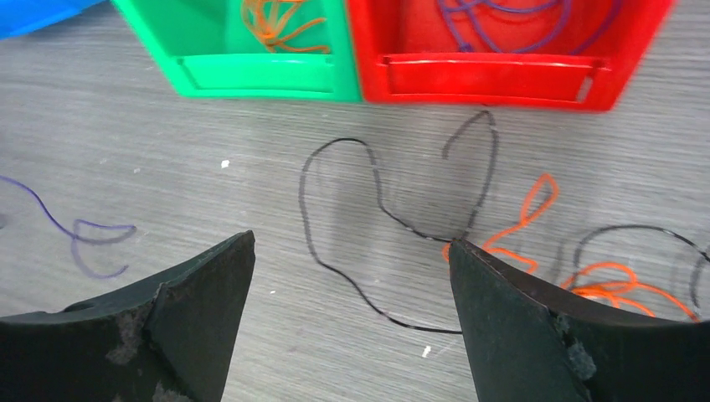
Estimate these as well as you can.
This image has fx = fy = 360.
the surface at x=573, y=328 camera depth = 64 mm
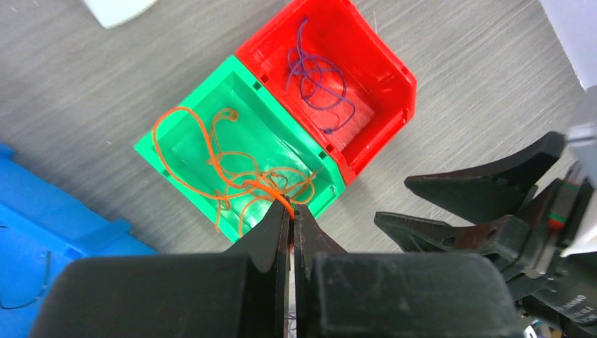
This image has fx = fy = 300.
the surface at x=116, y=207 camera depth = 330 mm
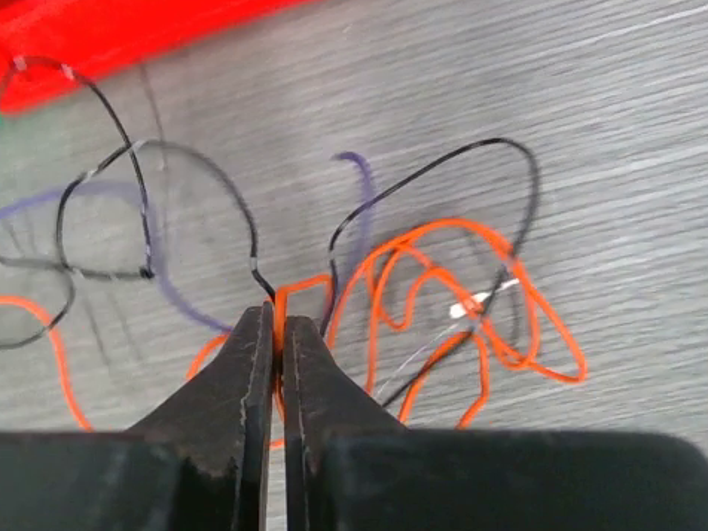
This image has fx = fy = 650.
the red bin at pixel x=179, y=6 camera depth = 170 mm
